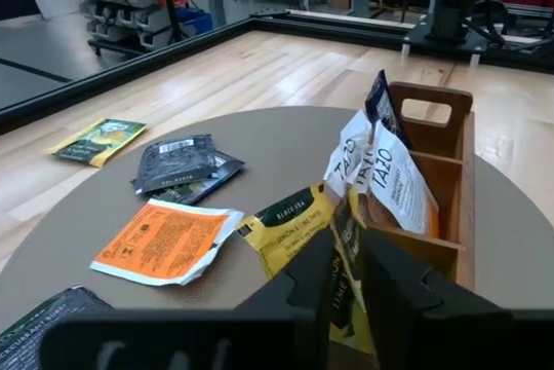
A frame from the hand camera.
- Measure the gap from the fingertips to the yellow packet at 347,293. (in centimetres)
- ~2 centimetres.
